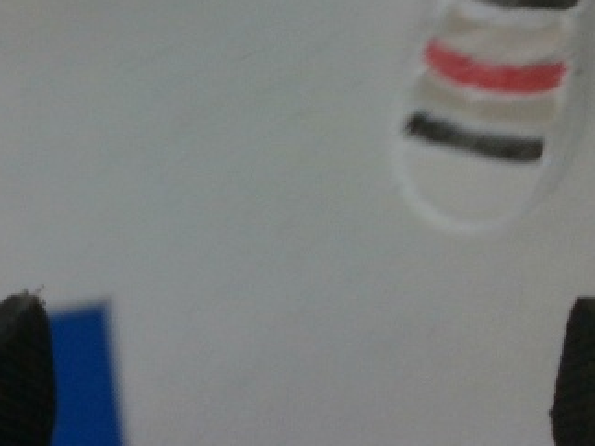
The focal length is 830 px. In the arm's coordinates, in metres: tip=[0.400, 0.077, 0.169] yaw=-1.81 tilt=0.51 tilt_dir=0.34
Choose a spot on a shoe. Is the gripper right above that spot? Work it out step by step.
Shoe: pixel (498, 52)
Where the gripper would land: (426, 270)
Gap right in the image: about 0.025 m
Gap up in the image: about 0.068 m
Image right, in the arm's axes = (cos(yaw), sin(yaw)) = (cos(-1.81), sin(-1.81)) = (-0.237, -0.972)
Image up, in the arm's axes = (-sin(yaw), cos(yaw)) = (0.972, -0.237)
Move = gap right * image right + gap up * image up = 0.025 * (-0.237, -0.972) + 0.068 * (0.972, -0.237) = (0.060, -0.040) m
Target = tip + move = (0.400, 0.077) + (0.060, -0.040) = (0.460, 0.037) m
Length of the move = sqrt(0.060^2 + (-0.040)^2) = 0.072 m
Lined up (within 0.02 m)? 0.072 >= 0.02, so no
